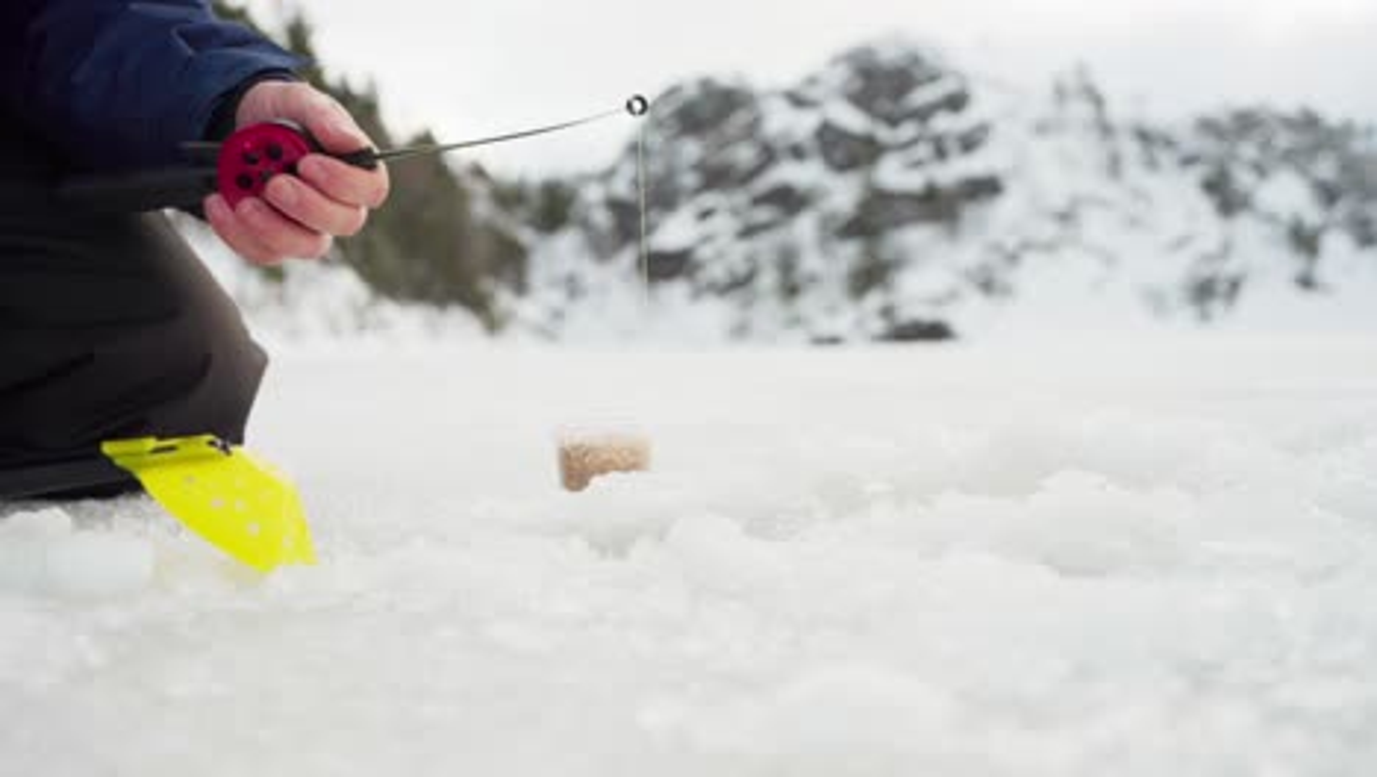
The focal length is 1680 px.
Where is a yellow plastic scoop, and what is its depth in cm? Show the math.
Pixel: (222, 495)
Edges: (107, 442), (313, 548)
Apparent size = √((313 − 107)² + (548 − 442)²) = 232 px
Physical size ≈ 13.6 cm
Depth = focal length × physical size / apparent size = 1680 × 13.6 / 232 = 98.5 cm
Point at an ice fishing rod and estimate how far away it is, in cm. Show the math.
Pixel: (263, 166)
Edges: (57, 195), (645, 107)
Apparent size = √((645 − 57)² + (195 − 107)²) = 595 px
Physical size ≈ 36.5 cm
Depth = focal length × physical size / apparent size = 1680 × 36.5 / 595 = 103.1 cm
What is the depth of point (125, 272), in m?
1.24
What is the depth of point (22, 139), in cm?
123.3
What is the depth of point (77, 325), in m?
1.23
